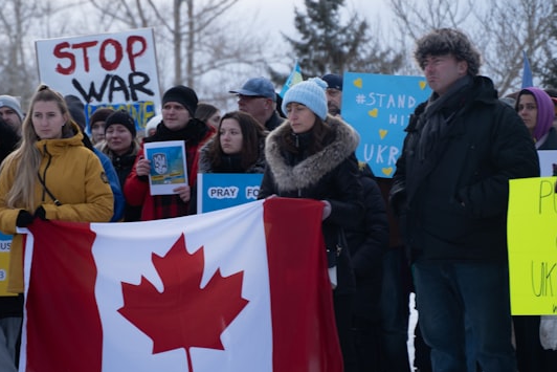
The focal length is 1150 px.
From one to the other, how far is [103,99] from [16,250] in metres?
3.57

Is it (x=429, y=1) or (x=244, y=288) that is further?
(x=429, y=1)

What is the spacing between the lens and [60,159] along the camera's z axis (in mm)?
7453

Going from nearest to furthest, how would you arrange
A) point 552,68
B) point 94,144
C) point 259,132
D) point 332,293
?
point 332,293 < point 259,132 < point 94,144 < point 552,68

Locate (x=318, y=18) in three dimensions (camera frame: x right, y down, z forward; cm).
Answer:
(148, -612, 4186)

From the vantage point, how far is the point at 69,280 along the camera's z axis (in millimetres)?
7308

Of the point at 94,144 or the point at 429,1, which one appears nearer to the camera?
the point at 94,144

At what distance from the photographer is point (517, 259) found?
6.12 metres

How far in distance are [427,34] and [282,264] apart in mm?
1638

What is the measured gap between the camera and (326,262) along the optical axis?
271 inches

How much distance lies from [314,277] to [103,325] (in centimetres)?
140

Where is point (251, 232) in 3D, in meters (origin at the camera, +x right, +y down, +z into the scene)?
(-0.16, 0.28, 7.09)

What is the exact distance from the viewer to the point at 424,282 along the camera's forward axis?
21.8 feet

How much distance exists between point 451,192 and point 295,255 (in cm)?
109

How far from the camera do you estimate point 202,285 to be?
23.5 ft

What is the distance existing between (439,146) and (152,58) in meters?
4.78

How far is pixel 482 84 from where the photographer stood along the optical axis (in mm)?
6485

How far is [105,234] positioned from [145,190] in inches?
52.9

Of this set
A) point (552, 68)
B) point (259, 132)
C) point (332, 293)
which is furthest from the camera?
point (552, 68)

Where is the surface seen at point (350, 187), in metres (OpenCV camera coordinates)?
(0.43, 0.01, 6.95)

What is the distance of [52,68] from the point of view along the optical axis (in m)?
10.9

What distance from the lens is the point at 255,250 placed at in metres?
7.09

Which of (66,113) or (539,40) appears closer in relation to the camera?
(66,113)
